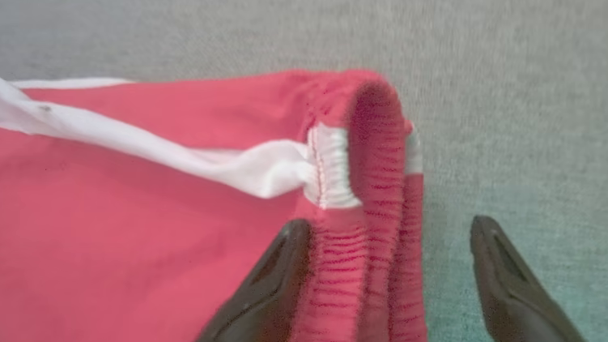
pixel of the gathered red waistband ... (370, 254)
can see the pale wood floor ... no
